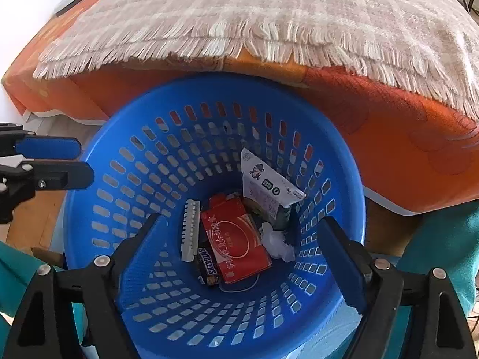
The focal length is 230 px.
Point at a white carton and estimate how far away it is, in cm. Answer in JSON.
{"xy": [267, 186], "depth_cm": 27.0}
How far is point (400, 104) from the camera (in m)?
0.113
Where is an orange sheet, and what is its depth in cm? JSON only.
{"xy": [402, 134], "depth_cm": 14.2}
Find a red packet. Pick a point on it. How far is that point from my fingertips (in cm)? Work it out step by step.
Where the fingertips would meet: at (241, 216), depth ≈ 12.9 cm
Red packet: at (238, 243), depth ≈ 33.9 cm
Forward = object depth − fingertip depth = 33.9 − 12.9 = 21.0 cm
Right of the fingertips ≈ -0.3 cm
Down from the fingertips ≈ 10.5 cm
Straight-line distance = √(forward² + right² + down²) = √(21.0² + (-0.3)² + 10.5²) = 23.5 cm
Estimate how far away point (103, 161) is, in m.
0.202
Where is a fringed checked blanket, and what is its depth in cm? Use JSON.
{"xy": [292, 3], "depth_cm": 15.9}
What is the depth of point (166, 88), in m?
0.205
